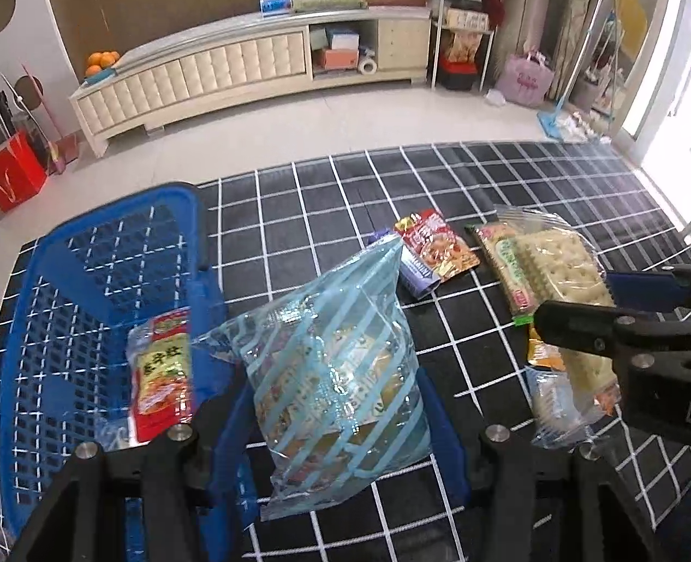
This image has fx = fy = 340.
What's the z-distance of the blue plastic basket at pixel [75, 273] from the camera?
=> approximately 22.8 centimetres
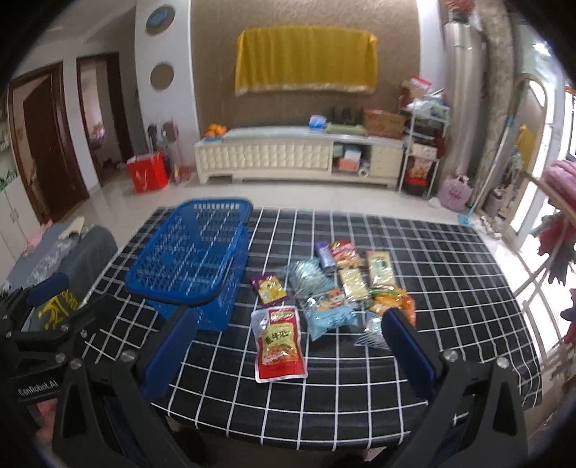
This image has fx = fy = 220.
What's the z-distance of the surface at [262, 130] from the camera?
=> approximately 161.7 centimetres
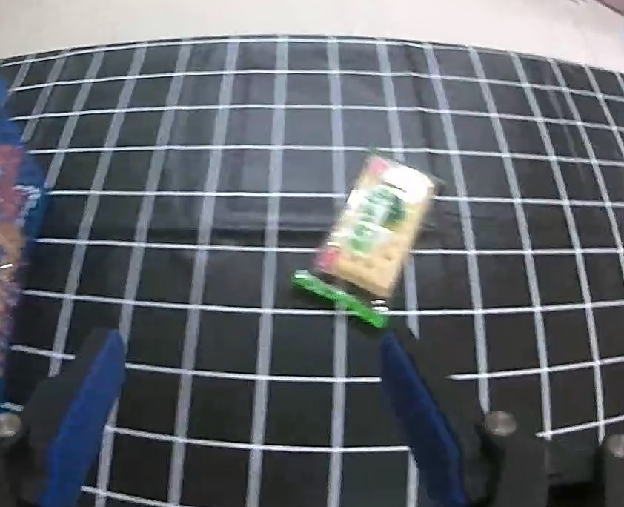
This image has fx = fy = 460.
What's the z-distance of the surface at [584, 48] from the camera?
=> approximately 108.5 centimetres
